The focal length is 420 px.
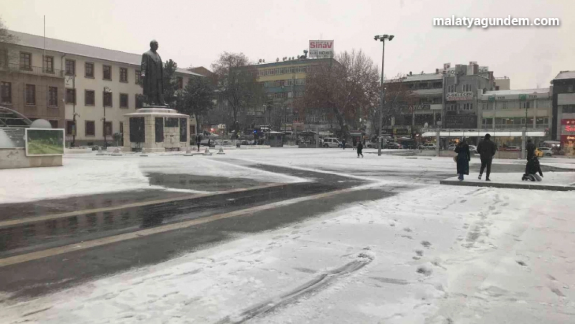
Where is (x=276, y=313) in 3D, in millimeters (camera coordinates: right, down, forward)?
(-99, 1348, 3744)

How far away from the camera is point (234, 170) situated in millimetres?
19281

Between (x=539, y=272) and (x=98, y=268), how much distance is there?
5.21m

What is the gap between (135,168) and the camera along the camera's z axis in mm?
19484

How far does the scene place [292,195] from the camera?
11.5 meters

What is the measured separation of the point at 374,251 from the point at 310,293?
1.83 m

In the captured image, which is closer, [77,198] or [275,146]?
[77,198]

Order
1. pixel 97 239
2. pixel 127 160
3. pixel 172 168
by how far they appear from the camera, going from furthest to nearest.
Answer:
1. pixel 127 160
2. pixel 172 168
3. pixel 97 239

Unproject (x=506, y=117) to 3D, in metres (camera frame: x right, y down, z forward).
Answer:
(35.02, -7.05, 67.25)

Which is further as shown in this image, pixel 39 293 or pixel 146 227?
pixel 146 227

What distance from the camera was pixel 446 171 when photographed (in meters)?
20.2

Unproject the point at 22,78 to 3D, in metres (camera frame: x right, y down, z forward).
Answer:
(-28.69, -9.07, 45.41)

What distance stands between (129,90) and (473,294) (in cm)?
6083

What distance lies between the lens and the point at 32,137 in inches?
728

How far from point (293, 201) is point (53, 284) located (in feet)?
21.6

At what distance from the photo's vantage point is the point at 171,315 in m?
3.67

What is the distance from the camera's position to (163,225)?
748cm

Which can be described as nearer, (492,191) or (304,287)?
(304,287)

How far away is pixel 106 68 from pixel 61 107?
31.3 ft

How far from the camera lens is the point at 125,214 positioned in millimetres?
8562

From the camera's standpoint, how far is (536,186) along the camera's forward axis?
1312cm

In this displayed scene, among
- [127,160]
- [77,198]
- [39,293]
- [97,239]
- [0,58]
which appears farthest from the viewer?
[0,58]

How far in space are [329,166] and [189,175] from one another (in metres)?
8.54
